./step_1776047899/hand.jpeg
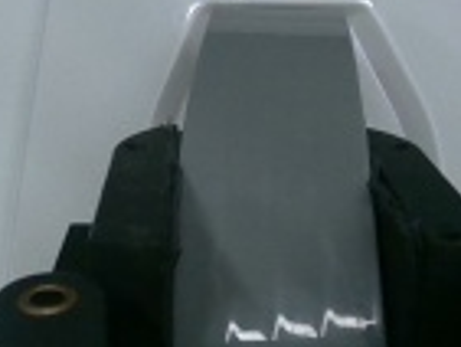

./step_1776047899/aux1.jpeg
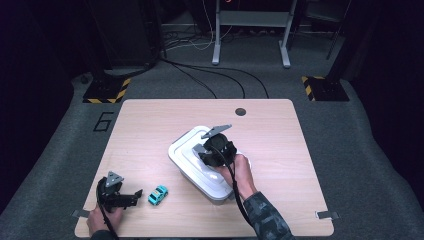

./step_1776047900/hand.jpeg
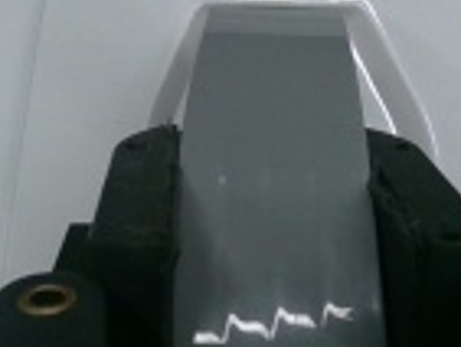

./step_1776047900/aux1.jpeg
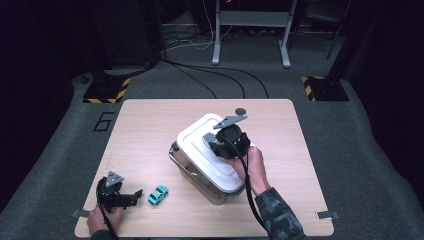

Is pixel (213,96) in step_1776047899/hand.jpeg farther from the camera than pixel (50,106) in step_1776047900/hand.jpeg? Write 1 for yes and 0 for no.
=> 0
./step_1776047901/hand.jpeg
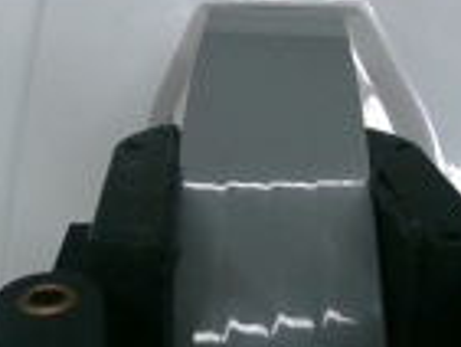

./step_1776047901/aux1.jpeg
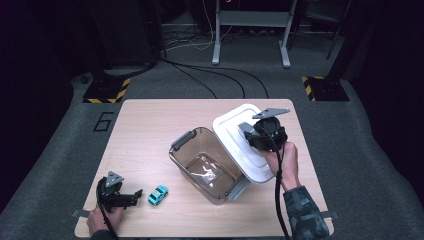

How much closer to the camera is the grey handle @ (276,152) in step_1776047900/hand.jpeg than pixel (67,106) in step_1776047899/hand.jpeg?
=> 4.8 cm.
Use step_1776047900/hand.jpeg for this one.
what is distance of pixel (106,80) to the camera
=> 14.6 cm.
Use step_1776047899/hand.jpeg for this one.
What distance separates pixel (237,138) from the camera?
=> 9.6 cm.
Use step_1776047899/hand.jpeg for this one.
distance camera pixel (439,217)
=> 8.1 cm.
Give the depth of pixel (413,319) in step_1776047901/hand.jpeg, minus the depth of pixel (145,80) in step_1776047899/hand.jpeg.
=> -6.6 cm.
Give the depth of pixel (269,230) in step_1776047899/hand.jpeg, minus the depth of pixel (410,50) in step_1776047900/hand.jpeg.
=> -7.0 cm.
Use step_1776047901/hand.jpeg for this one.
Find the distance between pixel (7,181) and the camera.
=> 13.0 cm.
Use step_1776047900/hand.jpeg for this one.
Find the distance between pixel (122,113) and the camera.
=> 14.1 cm.
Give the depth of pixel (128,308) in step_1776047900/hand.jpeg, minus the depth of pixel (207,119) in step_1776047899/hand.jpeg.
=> -2.1 cm.
